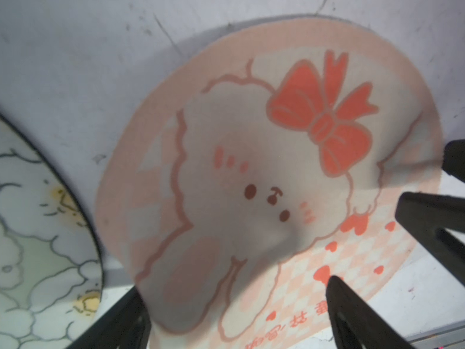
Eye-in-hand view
### lateral offset of the pink puppy coaster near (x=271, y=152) from the gripper fingers?
Right 10 millimeters.

### Given the wrist camera frame, should the end effector be moved up or down to point directly at the pink puppy coaster?
A. up
B. down
A

